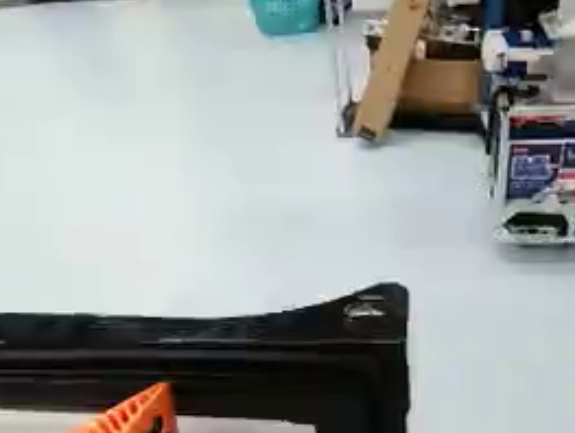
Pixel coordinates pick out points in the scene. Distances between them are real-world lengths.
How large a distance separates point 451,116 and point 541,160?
1.032m

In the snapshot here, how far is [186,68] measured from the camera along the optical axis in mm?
3750

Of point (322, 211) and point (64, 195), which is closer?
point (322, 211)

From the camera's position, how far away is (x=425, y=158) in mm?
2138

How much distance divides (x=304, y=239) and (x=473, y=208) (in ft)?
1.935

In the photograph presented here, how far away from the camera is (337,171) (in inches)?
84.39

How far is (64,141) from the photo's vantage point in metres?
2.834

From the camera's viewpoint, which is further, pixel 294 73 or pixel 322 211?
pixel 294 73

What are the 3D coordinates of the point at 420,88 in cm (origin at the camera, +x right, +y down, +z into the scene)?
(57.6, -54.6, 225.5)

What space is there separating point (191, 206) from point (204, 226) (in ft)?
0.571

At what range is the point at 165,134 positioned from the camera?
2725mm

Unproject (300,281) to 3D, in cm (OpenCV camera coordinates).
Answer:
(4.1, 19.0, 153.5)

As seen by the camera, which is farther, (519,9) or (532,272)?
(519,9)

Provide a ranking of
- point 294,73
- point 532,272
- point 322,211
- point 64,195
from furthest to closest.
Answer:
point 294,73
point 64,195
point 322,211
point 532,272

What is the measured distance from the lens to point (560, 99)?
4.610ft

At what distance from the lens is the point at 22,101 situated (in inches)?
139.18

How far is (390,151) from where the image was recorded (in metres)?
2.240

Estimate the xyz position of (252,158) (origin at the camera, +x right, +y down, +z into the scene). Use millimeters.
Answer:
(-139, -244, 2364)

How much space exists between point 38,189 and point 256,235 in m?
1.072

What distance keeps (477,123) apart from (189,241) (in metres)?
1.346

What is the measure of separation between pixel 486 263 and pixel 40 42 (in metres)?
4.656

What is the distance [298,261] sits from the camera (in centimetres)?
162.7

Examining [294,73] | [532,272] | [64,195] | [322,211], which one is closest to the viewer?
[532,272]
